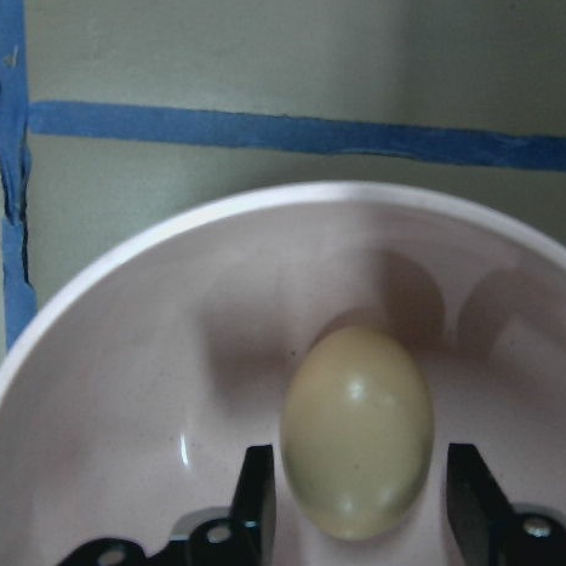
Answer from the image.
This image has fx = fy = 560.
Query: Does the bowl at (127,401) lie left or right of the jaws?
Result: left
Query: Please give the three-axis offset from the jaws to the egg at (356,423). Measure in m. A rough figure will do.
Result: left: 0.00 / up: 0.02 / back: 0.02
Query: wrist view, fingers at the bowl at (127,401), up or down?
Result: up
